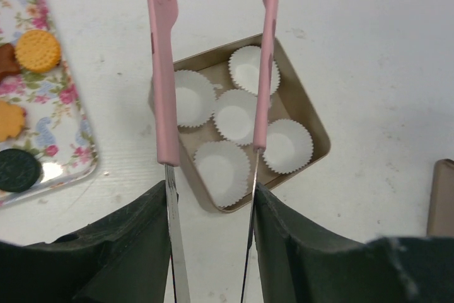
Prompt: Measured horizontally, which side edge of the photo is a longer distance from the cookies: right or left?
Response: Right.

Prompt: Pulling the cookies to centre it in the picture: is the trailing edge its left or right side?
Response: Left.

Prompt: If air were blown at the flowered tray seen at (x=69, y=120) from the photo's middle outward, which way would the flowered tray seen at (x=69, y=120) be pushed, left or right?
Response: Left.

